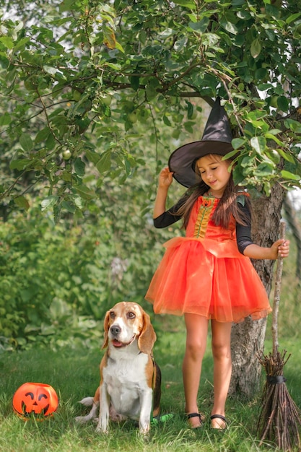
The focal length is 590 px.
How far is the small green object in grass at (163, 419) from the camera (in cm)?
310.2
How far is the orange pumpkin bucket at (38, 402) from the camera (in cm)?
302.5
